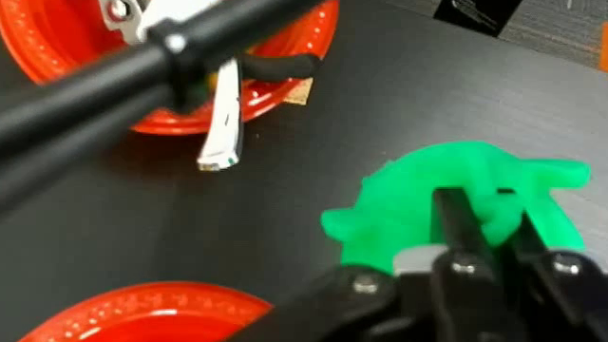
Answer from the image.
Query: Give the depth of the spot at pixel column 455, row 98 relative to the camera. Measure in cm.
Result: 41.9 centimetres
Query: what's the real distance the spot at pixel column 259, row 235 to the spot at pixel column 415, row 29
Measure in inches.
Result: 6.5 inches
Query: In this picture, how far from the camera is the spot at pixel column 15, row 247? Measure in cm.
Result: 35.3 centimetres
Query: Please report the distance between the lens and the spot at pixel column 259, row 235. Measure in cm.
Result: 37.2 centimetres
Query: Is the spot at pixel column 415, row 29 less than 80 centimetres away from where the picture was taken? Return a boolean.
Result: true
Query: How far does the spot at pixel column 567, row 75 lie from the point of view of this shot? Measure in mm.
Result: 437 millimetres
